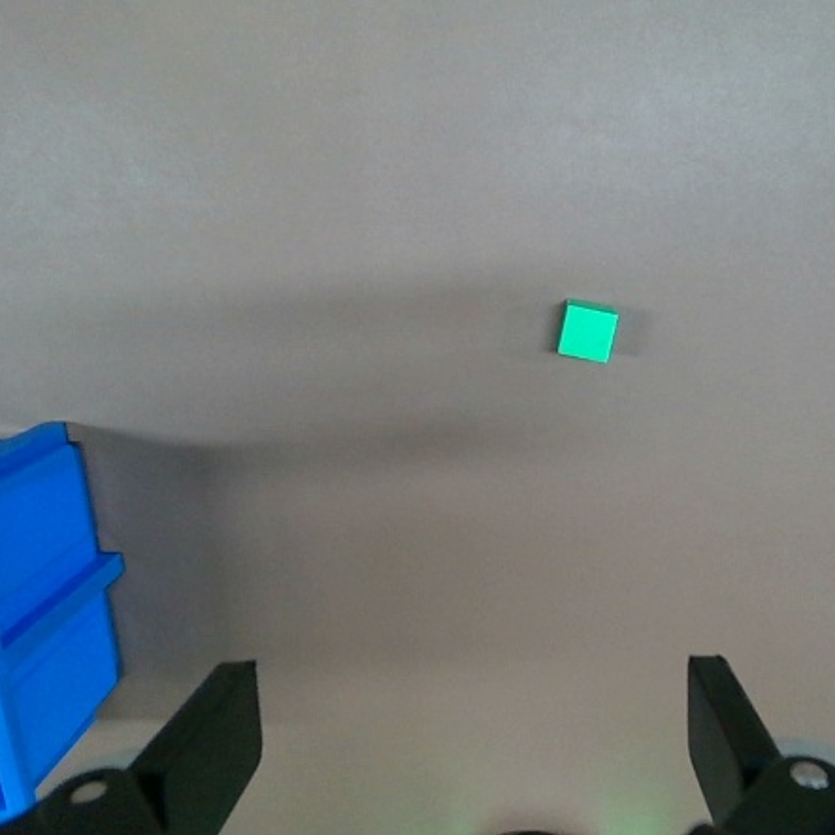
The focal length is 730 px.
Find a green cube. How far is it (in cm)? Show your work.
Position in the image: (587, 332)
Edges: (561, 326), (614, 338)
Span in pixels = sqrt((614 - 561)^2 + (338 - 326)^2) = 54 px
Physical span ≈ 3.8 cm
Distance = focal length * physical span / span in pixels = 730 * 3.8 / 54 = 51.4 cm
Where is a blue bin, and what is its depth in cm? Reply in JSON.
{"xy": [8, 611], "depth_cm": 49.6}
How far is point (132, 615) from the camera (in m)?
0.63
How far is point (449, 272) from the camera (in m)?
0.53
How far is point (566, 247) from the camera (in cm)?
52.3
